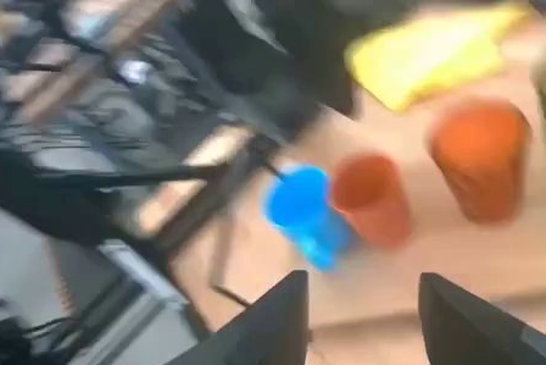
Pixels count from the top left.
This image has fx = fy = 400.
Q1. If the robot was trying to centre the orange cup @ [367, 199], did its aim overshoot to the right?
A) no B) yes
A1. A

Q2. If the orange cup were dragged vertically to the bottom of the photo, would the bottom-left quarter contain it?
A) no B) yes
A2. A

